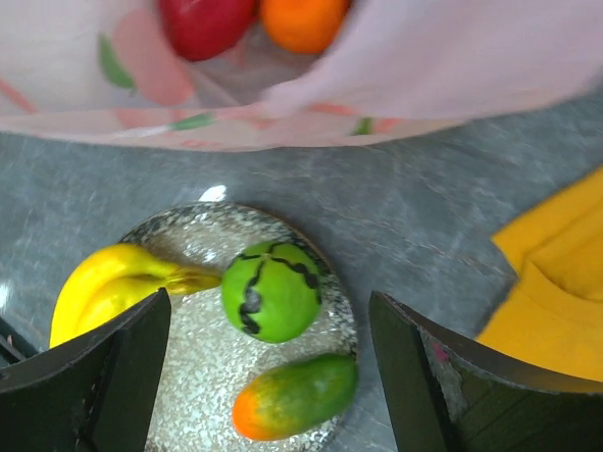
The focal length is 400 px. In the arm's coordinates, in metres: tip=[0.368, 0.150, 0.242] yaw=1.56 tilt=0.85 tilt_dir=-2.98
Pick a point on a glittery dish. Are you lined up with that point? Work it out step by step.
Glittery dish: at (193, 446)
Where the gripper would land, going straight down: (310, 267)
Offset right in the picture ≈ -0.123 m
Offset up in the picture ≈ -0.186 m
Picture right, in the arm's axes = (cos(yaw), sin(yaw)) = (cos(1.56), sin(1.56)) = (0.011, 1.000)
Picture up, in the arm's axes = (-sin(yaw), cos(yaw)) = (-1.000, 0.011)
Move = offset right · picture right + offset up · picture up = -0.123 · (0.011, 1.000) + (-0.186) · (-1.000, 0.011) = (0.185, -0.125) m
Goal = tip + move = (0.368, 0.150) + (0.185, -0.125) = (0.553, 0.025) m
Length of the move = √(0.185² + (-0.125)²) = 0.223 m
Lined up (within 0.02 m)? 0.223 ≥ 0.02, so no
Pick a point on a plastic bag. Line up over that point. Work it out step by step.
Plastic bag: at (128, 99)
Where the gripper would land, going straight down: (310, 267)
Offset right in the picture ≈ -0.133 m
Offset up in the picture ≈ 0.127 m
Picture right, in the arm's axes = (cos(yaw), sin(yaw)) = (cos(1.56), sin(1.56)) = (0.011, 1.000)
Picture up, in the arm's axes = (-sin(yaw), cos(yaw)) = (-1.000, 0.011)
Move = offset right · picture right + offset up · picture up = -0.133 · (0.011, 1.000) + 0.127 · (-1.000, 0.011) = (-0.128, -0.132) m
Goal = tip + move = (0.368, 0.150) + (-0.128, -0.132) = (0.240, 0.018) m
Length of the move = √((-0.128)² + (-0.132)²) = 0.184 m
Lined up before the move (within 0.02 m)? 0.184 ≥ 0.02, so no
